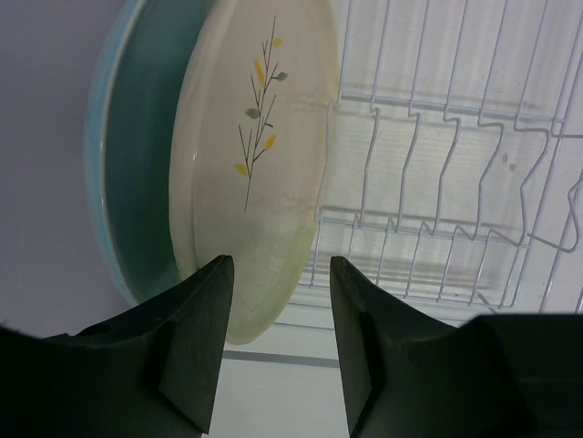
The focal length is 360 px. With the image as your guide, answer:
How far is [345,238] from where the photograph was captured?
0.339m

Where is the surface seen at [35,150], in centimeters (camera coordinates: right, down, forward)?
(-24.1, -6.9, 32.9)

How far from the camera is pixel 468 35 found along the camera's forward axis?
296 millimetres

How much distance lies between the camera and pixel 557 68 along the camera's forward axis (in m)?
0.301

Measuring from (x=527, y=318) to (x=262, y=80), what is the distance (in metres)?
0.167

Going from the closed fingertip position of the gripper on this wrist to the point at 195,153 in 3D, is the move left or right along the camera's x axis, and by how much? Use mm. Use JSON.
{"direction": "left", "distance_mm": 32}

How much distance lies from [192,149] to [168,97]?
0.025 metres

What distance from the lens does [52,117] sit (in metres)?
0.322

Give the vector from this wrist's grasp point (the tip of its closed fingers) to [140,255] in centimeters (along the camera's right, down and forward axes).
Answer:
(-5.9, -0.3, 0.2)

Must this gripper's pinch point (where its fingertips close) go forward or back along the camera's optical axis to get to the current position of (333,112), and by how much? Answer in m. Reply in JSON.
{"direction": "forward", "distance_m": 0.149}

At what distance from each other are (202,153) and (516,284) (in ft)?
1.117

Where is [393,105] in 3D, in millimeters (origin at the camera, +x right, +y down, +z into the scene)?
(87, -103, 310)

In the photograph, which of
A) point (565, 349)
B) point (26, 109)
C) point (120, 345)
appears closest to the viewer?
point (565, 349)

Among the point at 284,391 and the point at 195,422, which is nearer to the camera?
the point at 195,422

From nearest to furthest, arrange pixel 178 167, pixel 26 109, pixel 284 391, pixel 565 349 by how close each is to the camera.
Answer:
pixel 565 349
pixel 178 167
pixel 26 109
pixel 284 391

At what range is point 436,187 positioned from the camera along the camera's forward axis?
1.072 feet

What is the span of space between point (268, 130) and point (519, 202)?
265 mm

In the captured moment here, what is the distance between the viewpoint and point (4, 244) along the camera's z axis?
0.351 metres

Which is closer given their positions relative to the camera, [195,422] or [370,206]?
[195,422]

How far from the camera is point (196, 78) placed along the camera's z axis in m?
0.132

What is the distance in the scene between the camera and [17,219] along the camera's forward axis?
34.5 centimetres

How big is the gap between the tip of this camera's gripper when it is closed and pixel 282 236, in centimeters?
9.3

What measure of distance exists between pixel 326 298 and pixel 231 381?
0.140m

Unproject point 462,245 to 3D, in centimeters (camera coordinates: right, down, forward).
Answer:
(16.1, 2.1, 34.0)

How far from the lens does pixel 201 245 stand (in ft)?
0.506

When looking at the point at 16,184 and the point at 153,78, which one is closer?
the point at 153,78

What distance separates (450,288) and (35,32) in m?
0.446
